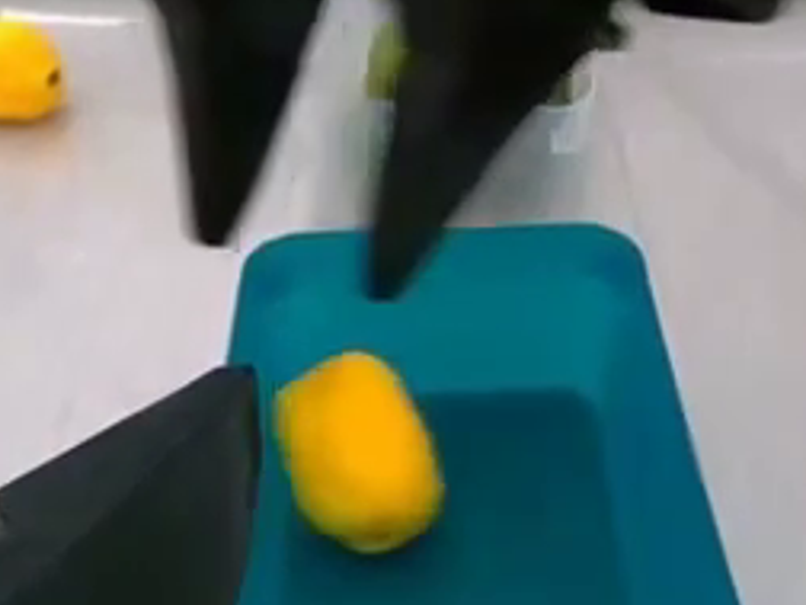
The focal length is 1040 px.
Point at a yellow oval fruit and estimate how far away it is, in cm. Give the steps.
Position in the image: (1, 62)
Endpoints: (0, 20), (0, 120)
Size in the image = 120 - 20 = 100 px
Actual size: about 4.9 cm
Distance from the camera = focal length * actual size / size in the image = 1040 * 4.9 / 100 = 51.0 cm
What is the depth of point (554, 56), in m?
0.229
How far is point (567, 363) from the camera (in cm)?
36.8
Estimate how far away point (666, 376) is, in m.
0.292
